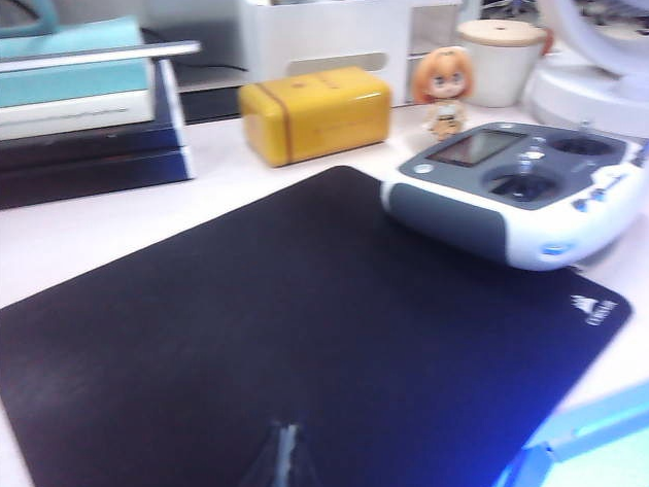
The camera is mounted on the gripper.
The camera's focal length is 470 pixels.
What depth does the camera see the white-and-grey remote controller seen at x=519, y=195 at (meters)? Approximately 0.301 m
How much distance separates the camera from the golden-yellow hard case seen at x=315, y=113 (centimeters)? Approximately 44.2 cm
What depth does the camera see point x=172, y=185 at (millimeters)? Approximately 436 mm
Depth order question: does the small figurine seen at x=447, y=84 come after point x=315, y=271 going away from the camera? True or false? True
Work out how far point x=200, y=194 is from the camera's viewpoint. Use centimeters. Approximately 42.2 cm
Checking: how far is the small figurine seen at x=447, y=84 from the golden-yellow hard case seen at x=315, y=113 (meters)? Approximately 0.124 m
